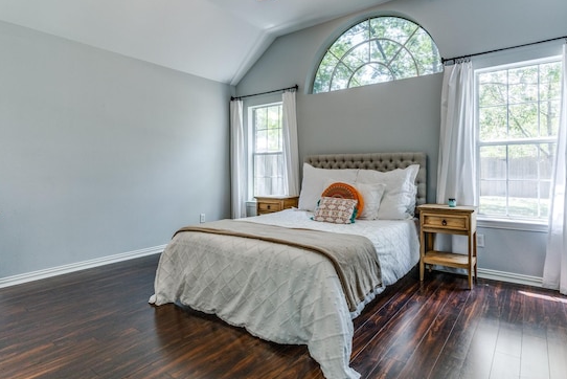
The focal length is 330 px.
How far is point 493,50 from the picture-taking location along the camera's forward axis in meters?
3.24

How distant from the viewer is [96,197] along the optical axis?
160 inches

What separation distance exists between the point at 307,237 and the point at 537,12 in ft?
10.1

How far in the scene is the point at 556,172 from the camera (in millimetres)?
2890

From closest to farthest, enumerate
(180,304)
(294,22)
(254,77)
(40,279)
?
(180,304), (40,279), (294,22), (254,77)

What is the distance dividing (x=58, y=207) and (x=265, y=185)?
2753 millimetres

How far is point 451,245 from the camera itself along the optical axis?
354 centimetres

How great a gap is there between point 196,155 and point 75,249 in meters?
2.02

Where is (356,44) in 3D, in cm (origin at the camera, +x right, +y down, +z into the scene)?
(96, -191, 431)

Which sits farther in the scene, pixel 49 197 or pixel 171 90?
pixel 171 90

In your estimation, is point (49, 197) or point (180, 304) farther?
point (49, 197)

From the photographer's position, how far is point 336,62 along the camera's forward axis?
14.8ft

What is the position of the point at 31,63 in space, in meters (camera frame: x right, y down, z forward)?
(-2.59, -1.30, 3.52)

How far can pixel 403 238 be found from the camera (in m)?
3.05

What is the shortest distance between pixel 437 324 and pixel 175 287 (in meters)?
2.06

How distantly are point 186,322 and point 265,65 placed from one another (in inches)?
158

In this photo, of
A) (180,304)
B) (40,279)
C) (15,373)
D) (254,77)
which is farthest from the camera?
(254,77)

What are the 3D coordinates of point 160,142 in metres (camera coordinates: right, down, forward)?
(-1.70, -0.65, 4.69)

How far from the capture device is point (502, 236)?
3.26 m

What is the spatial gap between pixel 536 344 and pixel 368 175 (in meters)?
2.13

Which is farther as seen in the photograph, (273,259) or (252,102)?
(252,102)

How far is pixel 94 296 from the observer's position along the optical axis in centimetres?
306

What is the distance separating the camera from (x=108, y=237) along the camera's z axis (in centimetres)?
417
